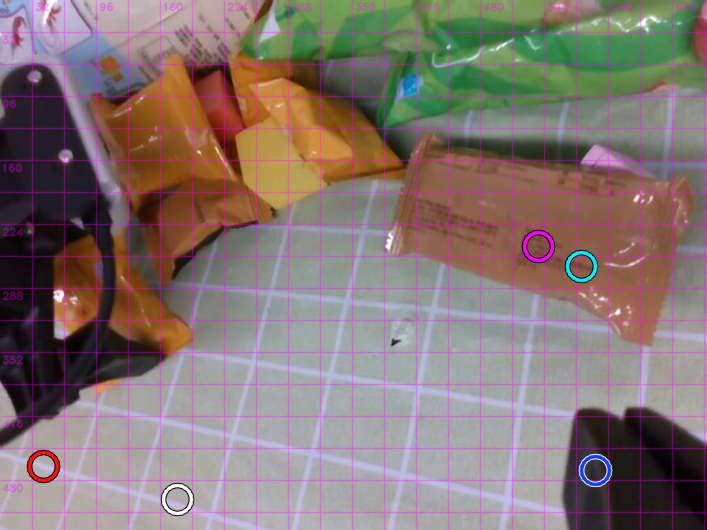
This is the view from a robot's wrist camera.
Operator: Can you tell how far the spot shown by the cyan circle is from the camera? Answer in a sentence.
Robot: The camera is 26.0 cm from the spot shown by the cyan circle.
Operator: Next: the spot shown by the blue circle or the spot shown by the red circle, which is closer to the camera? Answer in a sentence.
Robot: The spot shown by the blue circle is in front.
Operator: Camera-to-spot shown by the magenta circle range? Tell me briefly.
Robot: About 27.4 cm from the camera.
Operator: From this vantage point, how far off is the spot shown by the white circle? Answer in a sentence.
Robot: It's roughly 34.9 cm from the lens.
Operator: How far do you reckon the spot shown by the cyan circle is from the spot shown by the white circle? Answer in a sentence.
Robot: The distance is about 23.3 cm.
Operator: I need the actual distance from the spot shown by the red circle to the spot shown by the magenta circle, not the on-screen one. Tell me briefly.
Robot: Around 30.7 cm, point to point.
